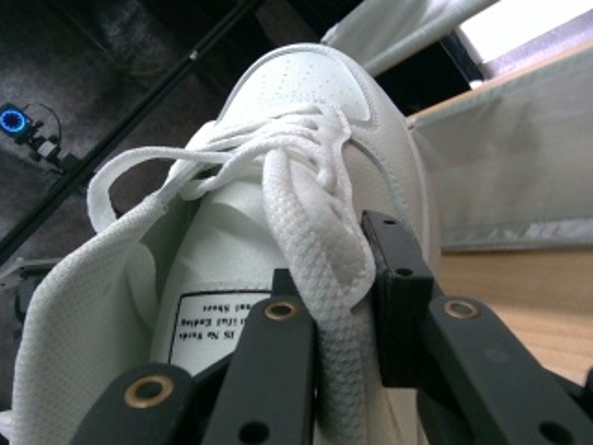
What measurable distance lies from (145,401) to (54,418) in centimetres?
4.4

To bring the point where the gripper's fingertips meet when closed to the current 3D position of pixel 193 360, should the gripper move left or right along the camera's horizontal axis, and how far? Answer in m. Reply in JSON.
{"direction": "left", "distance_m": 0.037}

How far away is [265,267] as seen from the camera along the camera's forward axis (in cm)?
10.5

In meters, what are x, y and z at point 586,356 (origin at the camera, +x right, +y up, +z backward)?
(0.176, -0.082, -0.236)

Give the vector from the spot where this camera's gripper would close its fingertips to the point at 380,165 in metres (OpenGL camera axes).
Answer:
(0.018, 0.027, -0.032)

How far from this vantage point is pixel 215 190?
0.14 m

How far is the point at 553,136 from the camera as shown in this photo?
0.38 meters

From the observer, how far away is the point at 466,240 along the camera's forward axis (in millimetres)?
382

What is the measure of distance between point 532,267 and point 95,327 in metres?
0.32

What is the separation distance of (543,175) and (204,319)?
36.2 cm

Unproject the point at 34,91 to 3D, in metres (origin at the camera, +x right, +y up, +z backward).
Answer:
(-0.752, 0.376, -1.177)

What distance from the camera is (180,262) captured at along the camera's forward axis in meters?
0.13

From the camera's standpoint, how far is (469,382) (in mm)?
54

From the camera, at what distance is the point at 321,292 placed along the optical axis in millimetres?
75

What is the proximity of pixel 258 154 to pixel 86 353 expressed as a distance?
0.232 ft

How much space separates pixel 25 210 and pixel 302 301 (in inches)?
52.05

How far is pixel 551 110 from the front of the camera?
40.8 cm

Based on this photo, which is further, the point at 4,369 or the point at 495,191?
the point at 4,369

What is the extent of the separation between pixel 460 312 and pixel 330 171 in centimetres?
4.9

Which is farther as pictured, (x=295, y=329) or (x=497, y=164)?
(x=497, y=164)

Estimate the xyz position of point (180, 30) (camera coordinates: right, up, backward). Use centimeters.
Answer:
(-39.3, 65.5, -138.2)

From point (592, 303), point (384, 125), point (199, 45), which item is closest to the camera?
point (384, 125)

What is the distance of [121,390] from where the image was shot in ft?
0.18

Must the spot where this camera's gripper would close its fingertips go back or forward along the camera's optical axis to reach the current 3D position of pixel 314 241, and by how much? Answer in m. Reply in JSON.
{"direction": "back", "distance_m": 0.033}

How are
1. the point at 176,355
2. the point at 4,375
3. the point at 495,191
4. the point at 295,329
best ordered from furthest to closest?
the point at 4,375, the point at 495,191, the point at 176,355, the point at 295,329

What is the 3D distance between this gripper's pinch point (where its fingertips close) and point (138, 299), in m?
0.06

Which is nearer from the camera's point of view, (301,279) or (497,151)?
(301,279)
